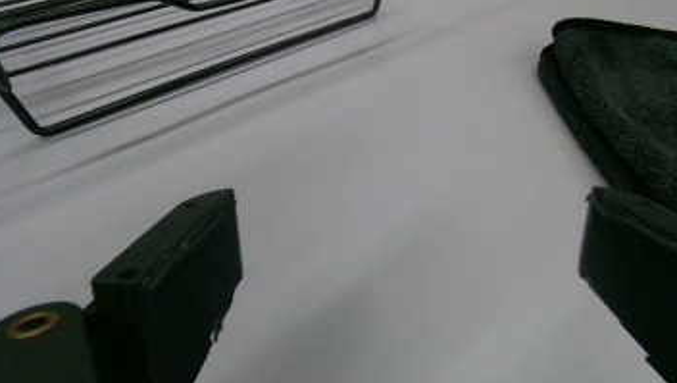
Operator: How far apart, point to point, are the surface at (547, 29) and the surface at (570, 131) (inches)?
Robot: 4.0
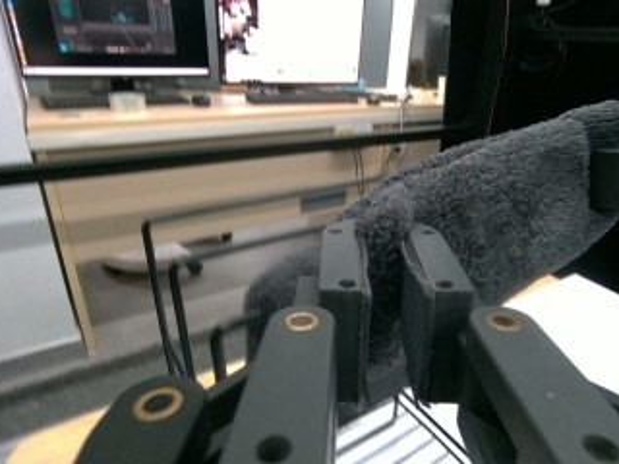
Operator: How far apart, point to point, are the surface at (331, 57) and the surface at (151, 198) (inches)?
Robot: 37.7
